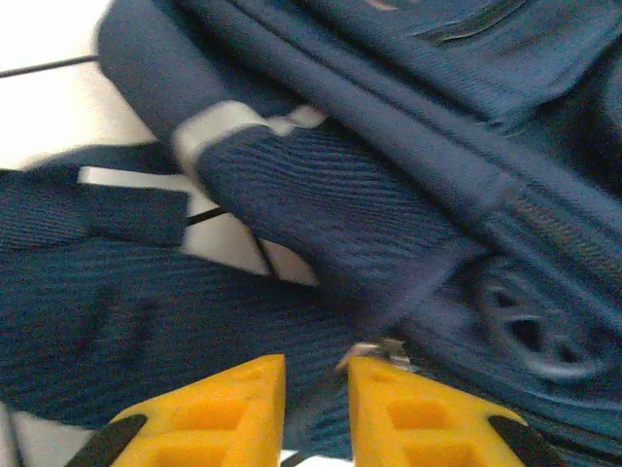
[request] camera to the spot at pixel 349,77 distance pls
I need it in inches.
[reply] 4.9 inches
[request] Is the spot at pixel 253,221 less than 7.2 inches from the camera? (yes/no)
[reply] yes
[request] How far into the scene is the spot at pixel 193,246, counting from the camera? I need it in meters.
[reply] 0.156 meters
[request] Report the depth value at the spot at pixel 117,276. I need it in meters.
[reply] 0.136 meters
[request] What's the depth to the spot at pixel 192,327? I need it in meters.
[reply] 0.133 meters
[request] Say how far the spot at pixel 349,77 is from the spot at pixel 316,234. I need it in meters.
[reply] 0.056 meters
